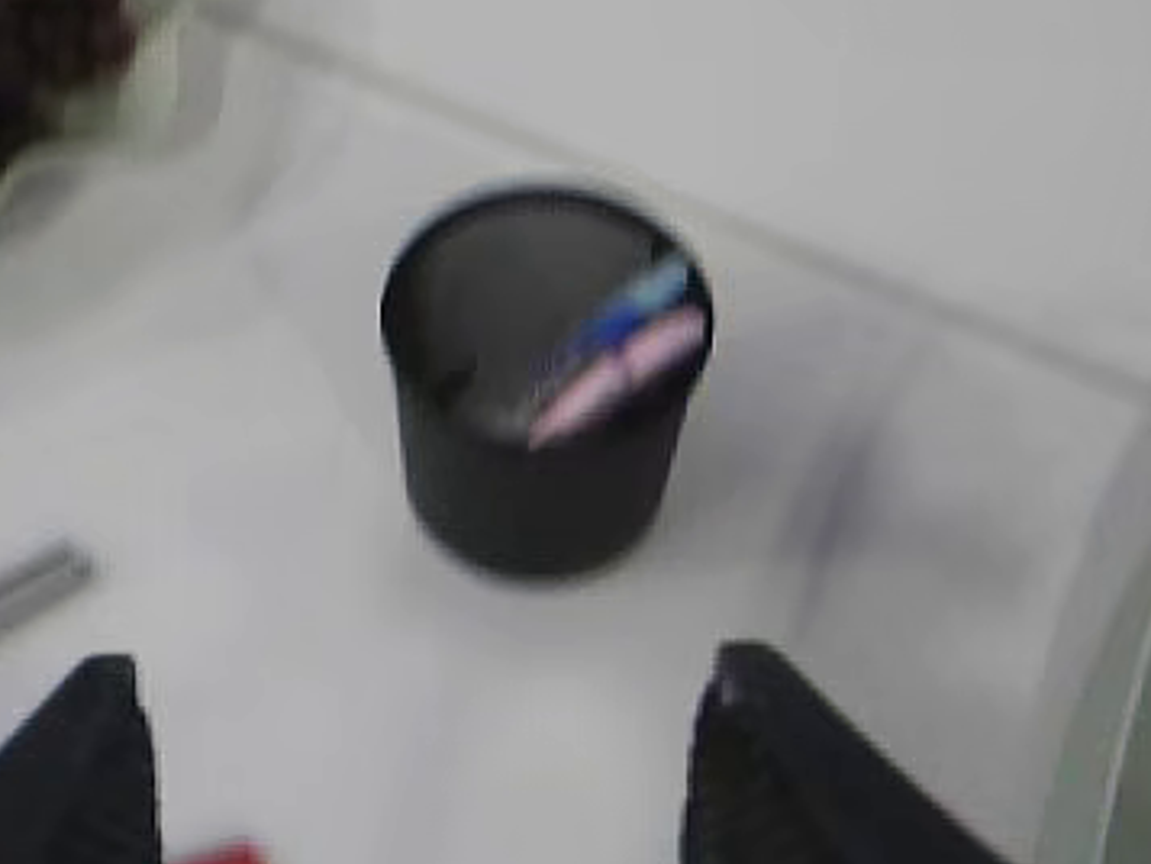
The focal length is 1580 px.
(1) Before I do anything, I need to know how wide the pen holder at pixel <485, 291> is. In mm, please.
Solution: 72 millimeters.
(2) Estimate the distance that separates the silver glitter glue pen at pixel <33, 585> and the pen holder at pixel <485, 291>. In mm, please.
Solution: 156 millimeters.
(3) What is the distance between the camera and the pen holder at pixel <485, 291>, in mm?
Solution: 443 millimeters.
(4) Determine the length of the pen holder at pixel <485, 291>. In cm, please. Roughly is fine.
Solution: 11 centimeters.
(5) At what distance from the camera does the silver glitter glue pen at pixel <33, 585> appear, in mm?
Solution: 458 millimeters.
